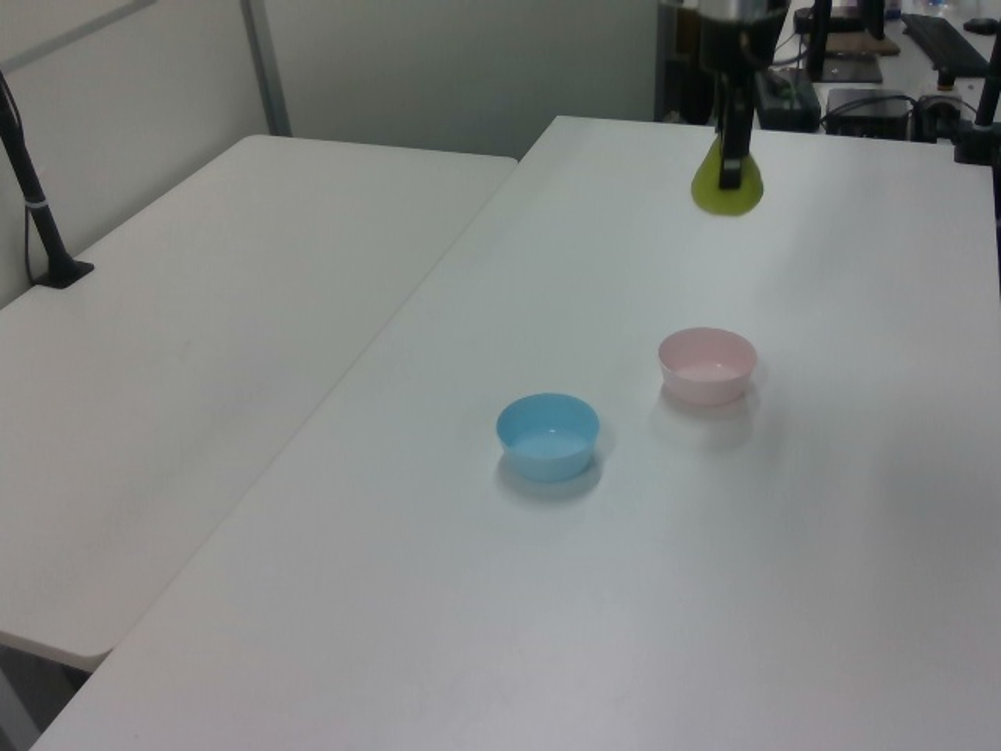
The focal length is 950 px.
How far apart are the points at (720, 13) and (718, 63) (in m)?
0.050
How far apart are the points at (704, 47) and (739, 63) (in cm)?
4.1
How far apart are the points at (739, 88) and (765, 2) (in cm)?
8.5
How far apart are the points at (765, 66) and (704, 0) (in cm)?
9.1
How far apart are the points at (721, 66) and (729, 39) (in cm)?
2.7
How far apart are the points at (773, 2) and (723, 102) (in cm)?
10.9
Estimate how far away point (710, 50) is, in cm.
96.0
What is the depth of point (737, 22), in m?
0.935
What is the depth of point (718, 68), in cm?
96.1
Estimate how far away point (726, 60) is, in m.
0.953
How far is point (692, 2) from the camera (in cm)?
95.3
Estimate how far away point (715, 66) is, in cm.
96.2
